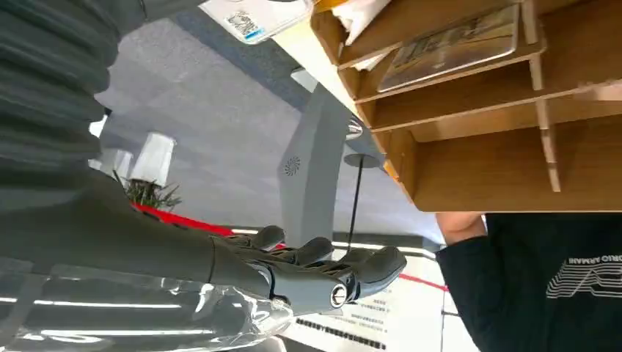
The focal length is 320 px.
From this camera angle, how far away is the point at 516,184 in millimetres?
221

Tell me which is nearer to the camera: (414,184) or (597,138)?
(597,138)

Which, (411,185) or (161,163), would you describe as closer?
(411,185)

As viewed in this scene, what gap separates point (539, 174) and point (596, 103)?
0.05 m

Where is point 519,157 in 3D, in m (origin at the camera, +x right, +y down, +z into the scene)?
(0.149, -0.015, 0.226)

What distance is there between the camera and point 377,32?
0.605ft

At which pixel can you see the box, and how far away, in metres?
(477, 147), 0.248 metres

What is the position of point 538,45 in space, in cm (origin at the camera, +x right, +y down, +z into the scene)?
(10.6, -6.2, 14.7)

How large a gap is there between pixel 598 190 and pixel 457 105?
0.332ft

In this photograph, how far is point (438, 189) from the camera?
25.6 cm

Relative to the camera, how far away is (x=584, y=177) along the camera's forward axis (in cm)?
19.8

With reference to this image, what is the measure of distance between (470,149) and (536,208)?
0.06 m

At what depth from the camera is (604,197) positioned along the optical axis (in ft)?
0.62

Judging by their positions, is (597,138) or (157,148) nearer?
(597,138)

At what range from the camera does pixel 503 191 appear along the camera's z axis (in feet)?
0.74

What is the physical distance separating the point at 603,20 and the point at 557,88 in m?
0.04

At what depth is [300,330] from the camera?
6.06 meters

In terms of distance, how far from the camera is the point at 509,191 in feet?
0.73
